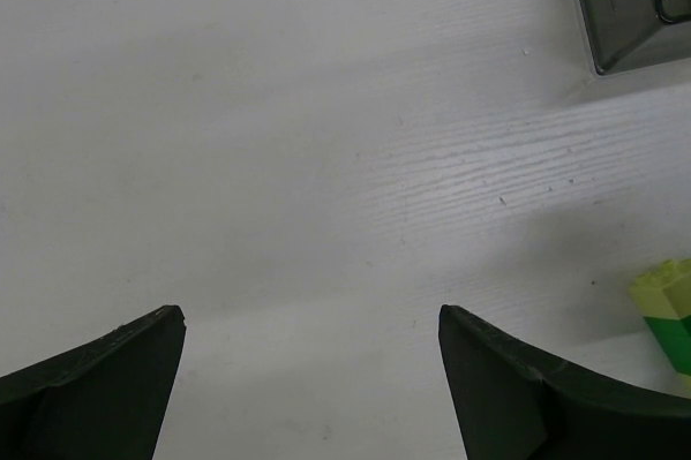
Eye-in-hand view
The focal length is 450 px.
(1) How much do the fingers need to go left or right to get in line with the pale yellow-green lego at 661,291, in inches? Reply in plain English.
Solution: For the fingers to line up with the pale yellow-green lego at 661,291, the hand should shift 7.3 inches to the right.
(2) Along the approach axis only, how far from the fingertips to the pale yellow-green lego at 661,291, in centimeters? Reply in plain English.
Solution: Along the tool axis, the pale yellow-green lego at 661,291 sits beyond the tool tip by 5.8 centimeters.
